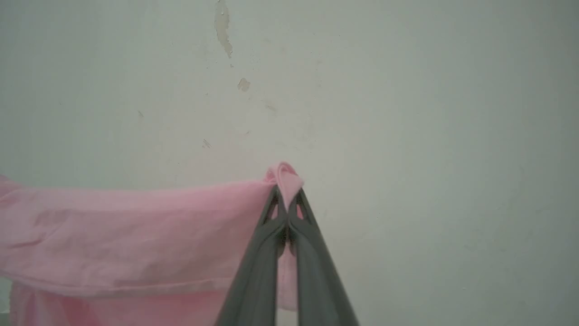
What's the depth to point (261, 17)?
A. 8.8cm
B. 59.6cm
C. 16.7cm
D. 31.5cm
D. 31.5cm

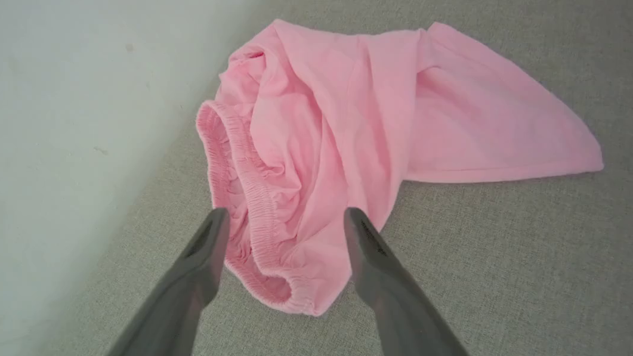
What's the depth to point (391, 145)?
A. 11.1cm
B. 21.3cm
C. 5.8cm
B. 21.3cm

